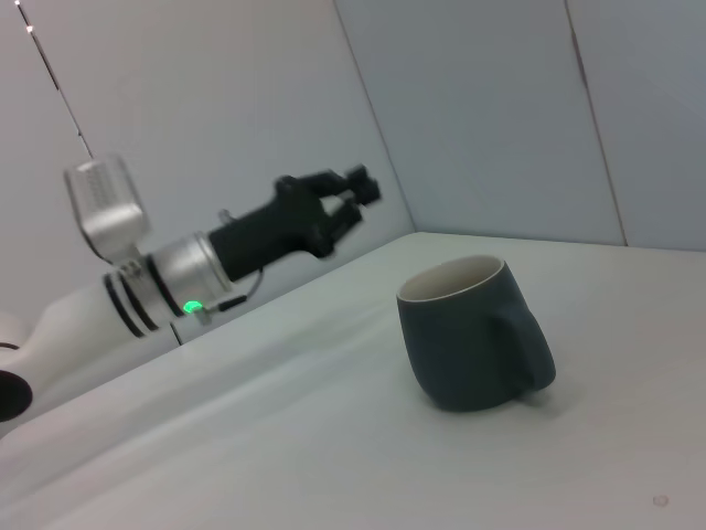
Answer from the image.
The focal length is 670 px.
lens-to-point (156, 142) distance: 0.817 m.
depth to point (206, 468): 0.519 m.
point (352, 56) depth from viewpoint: 0.907 m.
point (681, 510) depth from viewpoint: 0.322 m.
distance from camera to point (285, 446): 0.508 m.
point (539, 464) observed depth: 0.389 m.
